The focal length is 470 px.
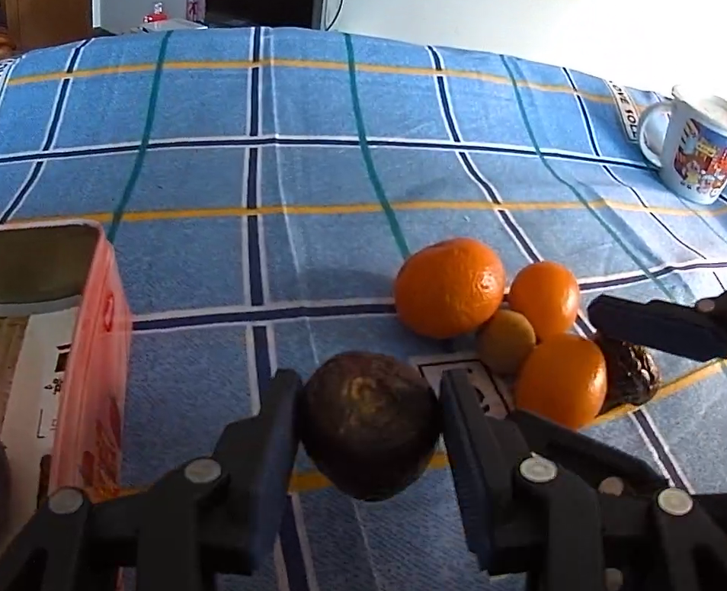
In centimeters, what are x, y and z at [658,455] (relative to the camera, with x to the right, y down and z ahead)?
(12.7, 7.1, 16.4)

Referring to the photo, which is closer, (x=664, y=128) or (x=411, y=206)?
(x=411, y=206)

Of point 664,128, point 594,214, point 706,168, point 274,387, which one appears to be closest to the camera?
point 274,387

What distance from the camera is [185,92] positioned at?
0.304 m

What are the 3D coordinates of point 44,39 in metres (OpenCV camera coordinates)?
(-2.813, -2.170, 2.896)

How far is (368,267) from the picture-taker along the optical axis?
22.8 centimetres

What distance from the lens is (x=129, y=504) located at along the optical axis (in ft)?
0.241

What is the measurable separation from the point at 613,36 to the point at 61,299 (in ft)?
4.101

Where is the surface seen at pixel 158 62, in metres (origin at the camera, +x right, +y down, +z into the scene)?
(-0.162, -0.179, 0.305)

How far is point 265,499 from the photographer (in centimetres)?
7.9

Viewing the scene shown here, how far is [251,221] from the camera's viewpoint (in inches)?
9.58

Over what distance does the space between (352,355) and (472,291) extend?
7.7cm

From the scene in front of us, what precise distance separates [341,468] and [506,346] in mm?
99

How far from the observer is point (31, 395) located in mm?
143

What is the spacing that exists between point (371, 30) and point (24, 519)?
5.423 ft

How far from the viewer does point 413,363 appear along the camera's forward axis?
188 mm

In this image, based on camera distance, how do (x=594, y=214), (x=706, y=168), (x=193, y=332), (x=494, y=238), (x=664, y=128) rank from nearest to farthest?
(x=193, y=332), (x=494, y=238), (x=594, y=214), (x=706, y=168), (x=664, y=128)

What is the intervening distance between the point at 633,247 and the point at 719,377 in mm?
113

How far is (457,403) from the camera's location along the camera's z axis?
0.104m

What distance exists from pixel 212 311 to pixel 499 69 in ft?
1.138

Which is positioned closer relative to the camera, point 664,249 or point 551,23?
point 664,249

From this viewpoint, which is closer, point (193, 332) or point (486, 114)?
point (193, 332)

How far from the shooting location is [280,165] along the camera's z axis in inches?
11.46
